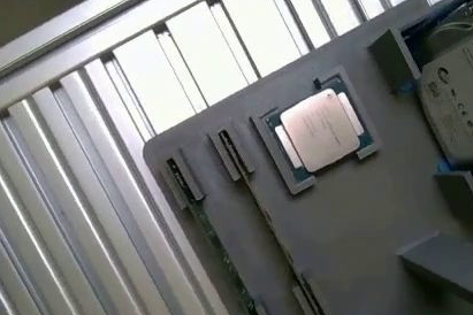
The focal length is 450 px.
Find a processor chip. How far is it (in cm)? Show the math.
Location: (318, 125)
Endpoints: (292, 144), (353, 113)
Size in pixels = sqrt((353 - 292)^2 + (144 - 113)^2) = 68 px
Actual size: about 4.3 cm
Depth = focal length * actual size / size in pixels = 450 * 4.3 / 68 = 28.5 cm
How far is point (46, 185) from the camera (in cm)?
30.7
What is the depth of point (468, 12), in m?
0.21
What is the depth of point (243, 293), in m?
0.29
